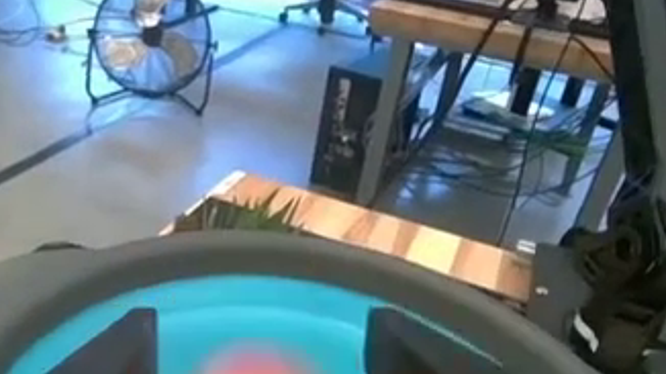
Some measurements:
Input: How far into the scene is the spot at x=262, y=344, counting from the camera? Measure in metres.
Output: 0.255 m.
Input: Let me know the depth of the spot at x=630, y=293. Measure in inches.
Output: 20.5 in.
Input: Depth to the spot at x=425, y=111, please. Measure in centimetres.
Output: 271.5 cm.
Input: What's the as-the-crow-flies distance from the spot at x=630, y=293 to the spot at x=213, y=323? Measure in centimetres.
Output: 37.4 cm.
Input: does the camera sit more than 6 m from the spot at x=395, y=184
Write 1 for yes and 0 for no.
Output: 0
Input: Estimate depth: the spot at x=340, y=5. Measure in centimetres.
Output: 415.7 cm.
